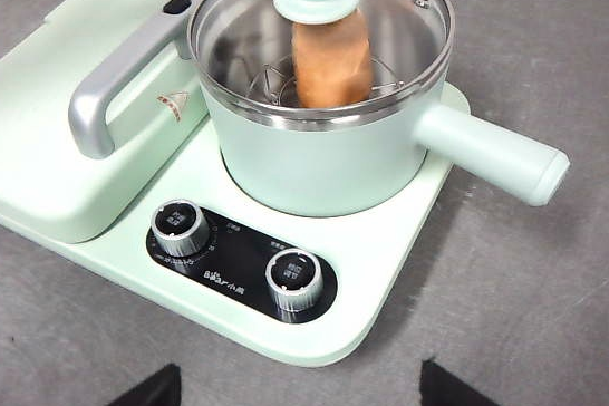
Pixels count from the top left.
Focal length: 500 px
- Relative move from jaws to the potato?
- Right 2.0 centimeters / up 7.3 centimeters / forward 21.4 centimeters
